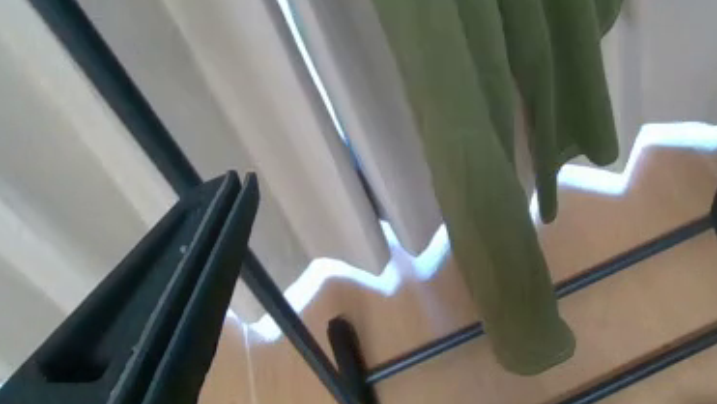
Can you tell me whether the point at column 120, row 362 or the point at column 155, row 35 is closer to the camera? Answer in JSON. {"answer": "point at column 120, row 362"}
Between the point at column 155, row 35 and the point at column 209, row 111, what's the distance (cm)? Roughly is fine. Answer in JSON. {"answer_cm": 10}
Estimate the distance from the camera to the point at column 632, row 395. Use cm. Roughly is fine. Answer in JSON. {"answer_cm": 77}
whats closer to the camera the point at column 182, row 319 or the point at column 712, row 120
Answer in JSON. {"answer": "point at column 182, row 319"}
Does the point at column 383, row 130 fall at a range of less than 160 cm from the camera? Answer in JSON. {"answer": true}
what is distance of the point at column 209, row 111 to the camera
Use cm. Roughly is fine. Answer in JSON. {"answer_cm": 73}
